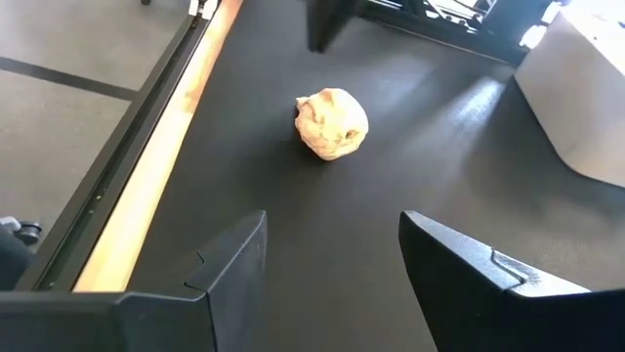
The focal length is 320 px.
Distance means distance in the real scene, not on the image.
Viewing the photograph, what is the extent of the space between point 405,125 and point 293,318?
19.7 cm

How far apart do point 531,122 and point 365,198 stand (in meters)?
0.264

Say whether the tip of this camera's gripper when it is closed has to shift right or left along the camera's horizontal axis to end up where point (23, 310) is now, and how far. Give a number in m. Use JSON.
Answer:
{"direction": "left", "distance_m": 0.041}

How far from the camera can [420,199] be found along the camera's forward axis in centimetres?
22.8

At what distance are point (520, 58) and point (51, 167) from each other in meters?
1.388

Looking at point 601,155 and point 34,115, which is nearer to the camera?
point 601,155

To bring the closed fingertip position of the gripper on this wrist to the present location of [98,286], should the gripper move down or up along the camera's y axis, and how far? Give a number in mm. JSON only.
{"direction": "down", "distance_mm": 29}

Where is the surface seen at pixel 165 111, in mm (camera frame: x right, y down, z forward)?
(-99, -44, 215)

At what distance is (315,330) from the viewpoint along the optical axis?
0.497 ft

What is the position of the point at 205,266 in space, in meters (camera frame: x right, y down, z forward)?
(-0.022, 0.019, 0.067)

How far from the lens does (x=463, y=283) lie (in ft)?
0.232

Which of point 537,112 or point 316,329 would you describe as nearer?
point 316,329

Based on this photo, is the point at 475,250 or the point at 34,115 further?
the point at 34,115

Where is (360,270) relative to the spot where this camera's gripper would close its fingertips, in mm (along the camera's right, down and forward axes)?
(18, 34, 70)

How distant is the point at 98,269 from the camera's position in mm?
141

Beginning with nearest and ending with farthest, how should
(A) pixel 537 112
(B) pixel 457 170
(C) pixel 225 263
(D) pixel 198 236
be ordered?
(C) pixel 225 263, (D) pixel 198 236, (B) pixel 457 170, (A) pixel 537 112

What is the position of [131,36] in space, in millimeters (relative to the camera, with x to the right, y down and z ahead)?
(-961, -751, 1685)

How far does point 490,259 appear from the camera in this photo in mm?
70

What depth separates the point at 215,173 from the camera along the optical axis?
0.195 metres

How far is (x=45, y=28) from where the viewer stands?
1545mm

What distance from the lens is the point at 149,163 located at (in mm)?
185

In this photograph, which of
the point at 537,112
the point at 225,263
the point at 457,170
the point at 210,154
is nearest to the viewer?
the point at 225,263

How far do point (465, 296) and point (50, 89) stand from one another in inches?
68.49

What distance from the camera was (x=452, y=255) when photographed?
74 mm

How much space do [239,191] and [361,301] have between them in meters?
0.093

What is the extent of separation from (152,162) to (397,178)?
16.6 cm

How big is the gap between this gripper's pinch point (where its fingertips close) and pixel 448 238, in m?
0.037
